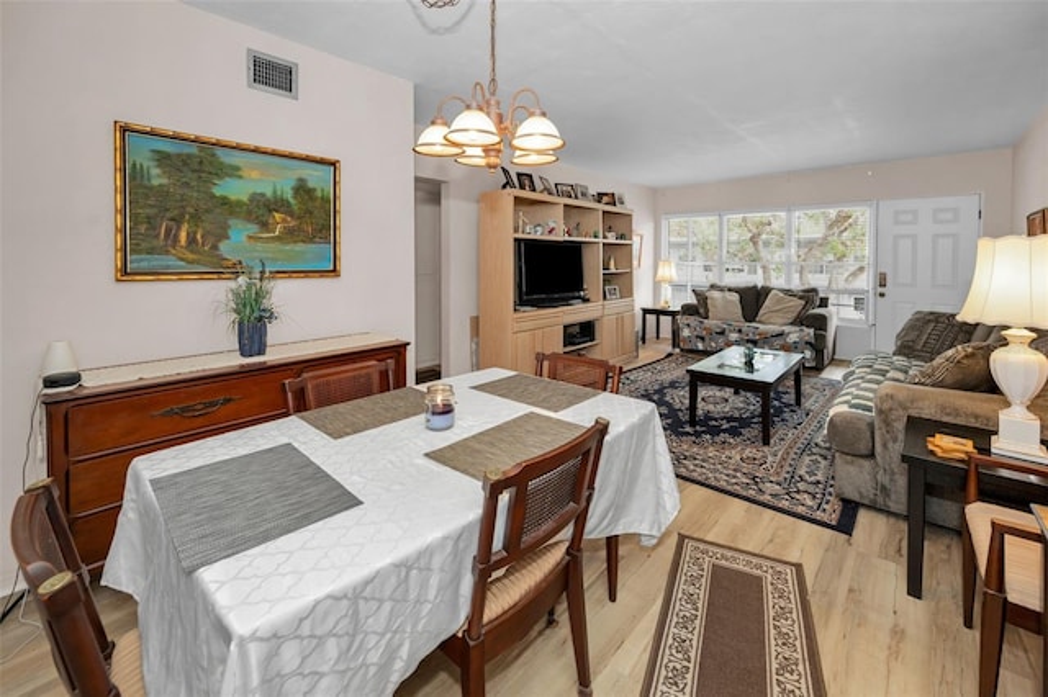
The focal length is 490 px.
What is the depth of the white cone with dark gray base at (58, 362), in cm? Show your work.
Opposite edges: (61, 341), (61, 389)
Actual size ≈ 19.0 cm
Size in the image = 389 - 341 = 48 px
Distance = focal length × actual size / size in the image = 490 × 19.0 / 48 = 194.0 cm
